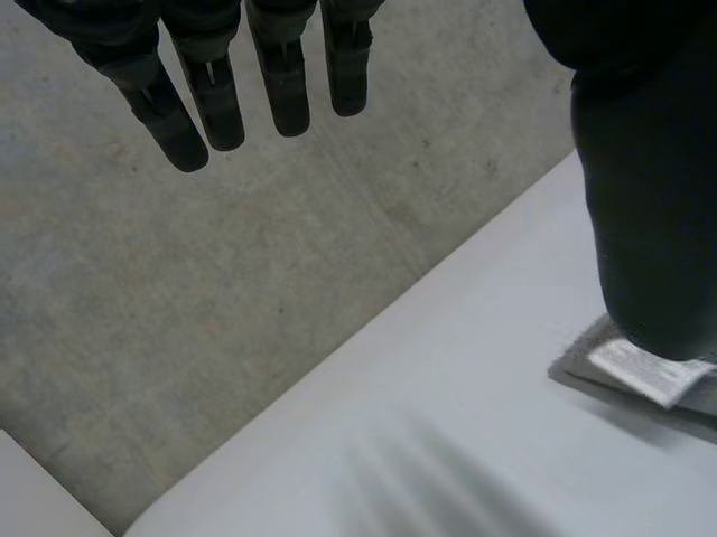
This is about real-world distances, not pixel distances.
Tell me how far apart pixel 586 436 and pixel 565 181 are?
19.58 inches

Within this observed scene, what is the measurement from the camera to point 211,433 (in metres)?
0.62

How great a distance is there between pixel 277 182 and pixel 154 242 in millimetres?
188

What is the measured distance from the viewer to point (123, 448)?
590 mm

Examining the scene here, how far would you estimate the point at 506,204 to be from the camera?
29.64 inches

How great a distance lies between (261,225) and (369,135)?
0.710 ft

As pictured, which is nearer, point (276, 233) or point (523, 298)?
point (523, 298)

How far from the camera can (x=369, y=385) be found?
50.4 centimetres

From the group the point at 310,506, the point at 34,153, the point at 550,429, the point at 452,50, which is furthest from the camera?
the point at 452,50

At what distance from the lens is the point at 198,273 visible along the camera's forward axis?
611 millimetres

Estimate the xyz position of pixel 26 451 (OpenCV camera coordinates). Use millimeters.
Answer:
(-425, 229, 556)

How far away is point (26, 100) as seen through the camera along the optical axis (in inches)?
21.42

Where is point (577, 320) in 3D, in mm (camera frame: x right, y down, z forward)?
(183, 41, 368)

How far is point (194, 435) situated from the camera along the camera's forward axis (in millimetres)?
615

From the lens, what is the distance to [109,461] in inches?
23.01

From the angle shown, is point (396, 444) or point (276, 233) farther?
point (276, 233)

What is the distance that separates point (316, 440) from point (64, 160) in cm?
47.2

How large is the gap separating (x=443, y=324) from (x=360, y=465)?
0.20 meters

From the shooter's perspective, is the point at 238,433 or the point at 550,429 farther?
the point at 238,433

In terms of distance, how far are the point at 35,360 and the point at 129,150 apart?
29.7 centimetres

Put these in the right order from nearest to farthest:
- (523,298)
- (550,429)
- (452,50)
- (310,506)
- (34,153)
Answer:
1. (550,429)
2. (310,506)
3. (523,298)
4. (34,153)
5. (452,50)

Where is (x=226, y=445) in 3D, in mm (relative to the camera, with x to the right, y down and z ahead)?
(-186, 243, 613)

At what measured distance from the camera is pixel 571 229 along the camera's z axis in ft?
1.69
